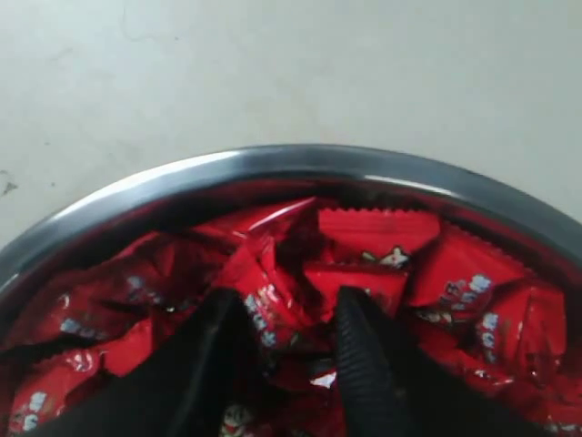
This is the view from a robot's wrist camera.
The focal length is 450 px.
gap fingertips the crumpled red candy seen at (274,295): 1.5 centimeters
